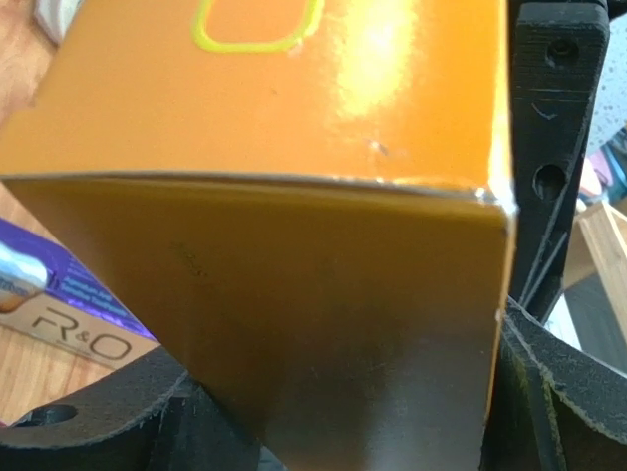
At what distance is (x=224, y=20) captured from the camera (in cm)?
6.6

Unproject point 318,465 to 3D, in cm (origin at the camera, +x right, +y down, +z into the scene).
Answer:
(0.1, 4.5, 12.8)

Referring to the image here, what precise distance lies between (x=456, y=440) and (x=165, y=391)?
46mm

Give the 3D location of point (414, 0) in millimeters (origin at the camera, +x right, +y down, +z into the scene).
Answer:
(10, -24, 64)

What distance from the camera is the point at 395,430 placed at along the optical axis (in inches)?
4.02

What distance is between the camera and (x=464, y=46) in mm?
60

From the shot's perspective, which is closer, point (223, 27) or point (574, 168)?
point (223, 27)

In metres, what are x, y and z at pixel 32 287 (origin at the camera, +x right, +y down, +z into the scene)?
(-0.168, 0.031, 0.407)

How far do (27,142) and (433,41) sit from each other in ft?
0.126

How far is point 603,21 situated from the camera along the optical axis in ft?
0.483

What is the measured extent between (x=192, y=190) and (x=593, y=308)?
1.371 m

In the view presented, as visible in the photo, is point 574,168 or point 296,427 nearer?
point 296,427

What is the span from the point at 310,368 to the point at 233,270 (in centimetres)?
2.5

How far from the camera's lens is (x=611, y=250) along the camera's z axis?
1241mm

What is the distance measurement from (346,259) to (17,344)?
0.421 m

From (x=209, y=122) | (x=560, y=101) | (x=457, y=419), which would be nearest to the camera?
(x=209, y=122)

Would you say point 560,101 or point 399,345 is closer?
point 399,345

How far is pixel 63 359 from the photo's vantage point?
1.460ft

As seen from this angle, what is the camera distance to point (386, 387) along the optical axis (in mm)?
88

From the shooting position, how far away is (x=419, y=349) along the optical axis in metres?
0.076

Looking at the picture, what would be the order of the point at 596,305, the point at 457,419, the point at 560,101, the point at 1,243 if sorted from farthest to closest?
the point at 596,305 → the point at 1,243 → the point at 560,101 → the point at 457,419

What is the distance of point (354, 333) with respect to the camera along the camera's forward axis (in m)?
0.075
